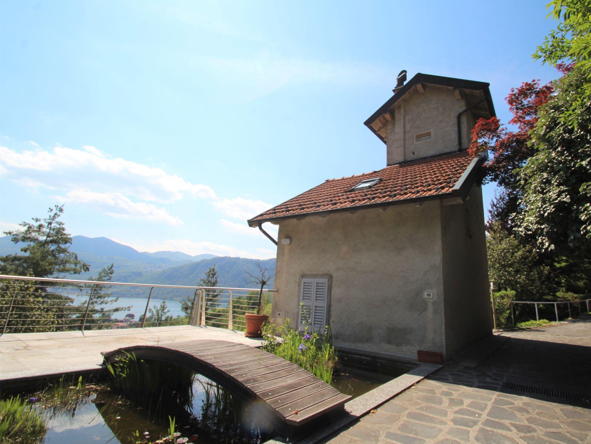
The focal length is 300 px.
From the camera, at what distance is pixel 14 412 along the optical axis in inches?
111

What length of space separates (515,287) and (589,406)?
44.9ft

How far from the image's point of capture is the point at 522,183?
573 cm

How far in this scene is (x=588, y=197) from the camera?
449cm

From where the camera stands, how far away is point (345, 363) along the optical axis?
241 inches

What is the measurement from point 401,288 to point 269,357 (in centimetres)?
335

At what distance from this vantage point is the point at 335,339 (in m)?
6.92

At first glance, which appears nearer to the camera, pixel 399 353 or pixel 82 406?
pixel 82 406

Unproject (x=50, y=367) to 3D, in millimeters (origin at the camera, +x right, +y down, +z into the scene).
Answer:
(-3282, 1949, 3967)

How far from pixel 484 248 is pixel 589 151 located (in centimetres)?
529

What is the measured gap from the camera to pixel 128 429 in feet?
11.0

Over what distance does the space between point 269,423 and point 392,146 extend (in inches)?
387

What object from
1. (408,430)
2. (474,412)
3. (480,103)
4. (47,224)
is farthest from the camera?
(47,224)

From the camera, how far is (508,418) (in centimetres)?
311

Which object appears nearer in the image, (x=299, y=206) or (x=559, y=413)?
(x=559, y=413)

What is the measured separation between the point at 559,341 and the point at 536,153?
5.60m

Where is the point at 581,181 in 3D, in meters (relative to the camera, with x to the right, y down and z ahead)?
(4.57, -0.65, 4.73)

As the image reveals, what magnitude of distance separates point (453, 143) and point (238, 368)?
896cm

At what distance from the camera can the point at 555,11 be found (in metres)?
3.96

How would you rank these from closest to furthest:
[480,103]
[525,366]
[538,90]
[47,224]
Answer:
[525,366], [538,90], [480,103], [47,224]

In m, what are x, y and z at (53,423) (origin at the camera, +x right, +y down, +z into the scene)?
(-2.76, 2.29, 3.38)

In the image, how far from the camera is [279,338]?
7312mm

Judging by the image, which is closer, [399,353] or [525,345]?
[399,353]
